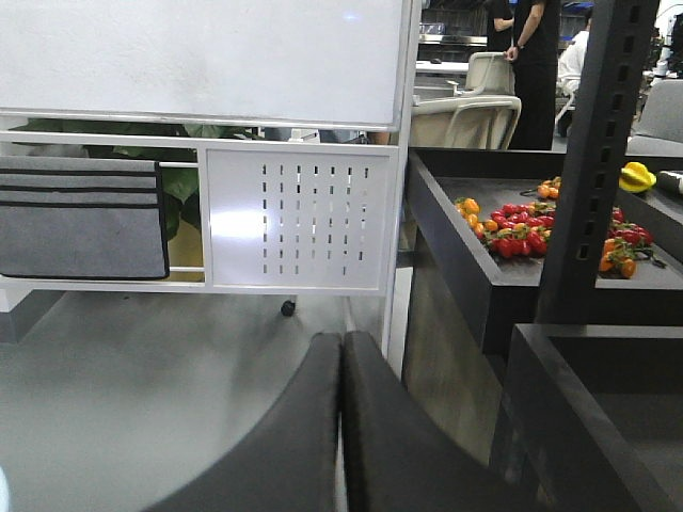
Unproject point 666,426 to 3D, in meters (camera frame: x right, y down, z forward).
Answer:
(0.326, 0.186, 0.529)

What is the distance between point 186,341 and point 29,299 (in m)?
0.562

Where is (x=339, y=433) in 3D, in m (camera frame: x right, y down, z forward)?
(0.000, 0.039, 0.106)

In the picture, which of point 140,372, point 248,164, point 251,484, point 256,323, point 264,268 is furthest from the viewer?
point 256,323

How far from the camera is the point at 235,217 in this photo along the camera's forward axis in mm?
1257

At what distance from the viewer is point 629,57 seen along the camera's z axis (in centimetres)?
48.5

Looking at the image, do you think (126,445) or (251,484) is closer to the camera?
(251,484)

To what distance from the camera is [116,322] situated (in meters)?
1.895

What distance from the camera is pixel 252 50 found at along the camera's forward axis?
1115 mm

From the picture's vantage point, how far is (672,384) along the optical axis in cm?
57.1

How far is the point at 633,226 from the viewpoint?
0.994 meters

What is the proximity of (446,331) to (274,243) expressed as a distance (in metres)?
0.474

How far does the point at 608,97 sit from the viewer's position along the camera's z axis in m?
0.497

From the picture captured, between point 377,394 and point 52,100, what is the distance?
125.3cm

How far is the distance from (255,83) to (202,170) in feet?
0.754

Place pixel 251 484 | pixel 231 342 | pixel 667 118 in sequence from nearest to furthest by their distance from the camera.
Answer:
pixel 251 484, pixel 231 342, pixel 667 118

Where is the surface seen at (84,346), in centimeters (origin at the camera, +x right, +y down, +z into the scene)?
(-83.4, 35.0, 175.5)

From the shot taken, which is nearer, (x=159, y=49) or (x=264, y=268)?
(x=159, y=49)

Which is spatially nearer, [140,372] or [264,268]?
[264,268]

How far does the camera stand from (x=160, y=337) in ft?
5.974

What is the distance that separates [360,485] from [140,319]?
78.62 inches

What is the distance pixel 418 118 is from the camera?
50.53 inches

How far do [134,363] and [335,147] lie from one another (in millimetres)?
999
